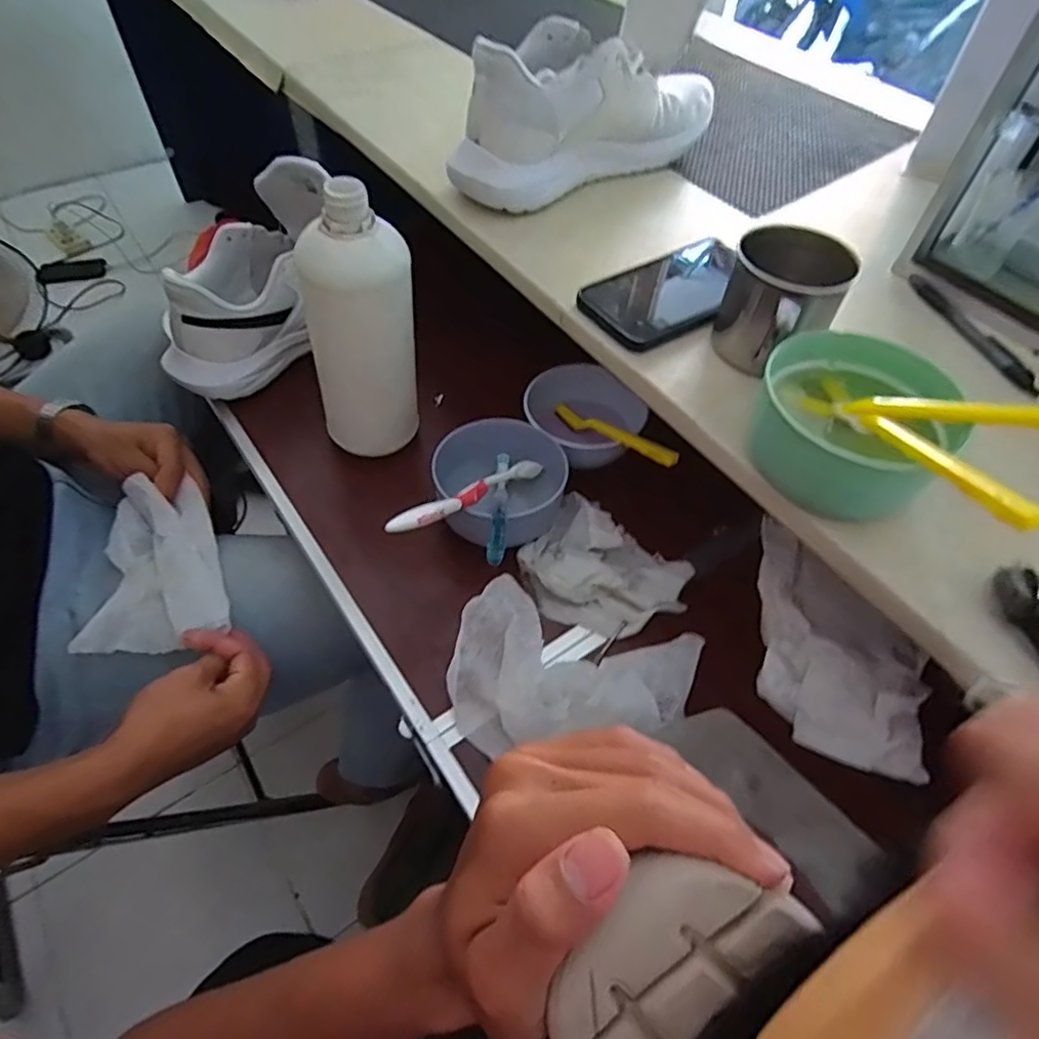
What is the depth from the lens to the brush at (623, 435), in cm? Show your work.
Edge pixels: (555, 412), (677, 463)
Physical size across the line of sight ≈ 11.7 cm
Apparent size = √((677 − 555)² + (463 − 412)²) = 132 px
Focal length ≈ 630 px
Depth = focal length × physical size / apparent size = 630 × 11.7 / 132 = 55.8 cm
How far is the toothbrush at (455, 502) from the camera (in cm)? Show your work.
Edge pixels: (385, 532), (541, 465)
Physical size across the line of sight ≈ 13.4 cm
Apparent size = √((541 − 385)² + (532 − 465)²) = 170 px
Depth = focal length × physical size / apparent size = 630 × 13.4 / 170 = 49.7 cm
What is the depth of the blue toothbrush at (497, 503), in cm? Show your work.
Edge pixels: (499, 454), (494, 567)
Physical size across the line of sight ≈ 8.8 cm
Apparent size = √((499 − 494)² + (567 − 454)²) = 113 px
Depth = focal length × physical size / apparent size = 630 × 8.8 / 113 = 49.1 cm
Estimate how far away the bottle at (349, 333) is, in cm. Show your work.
Edge pixels: (347, 175), (365, 457)
Physical size across the line of sight ≈ 23.0 cm
Apparent size = √((365 − 347)² + (457 − 175)²) = 283 px
Depth = focal length × physical size / apparent size = 630 × 23.0 / 283 = 51.2 cm
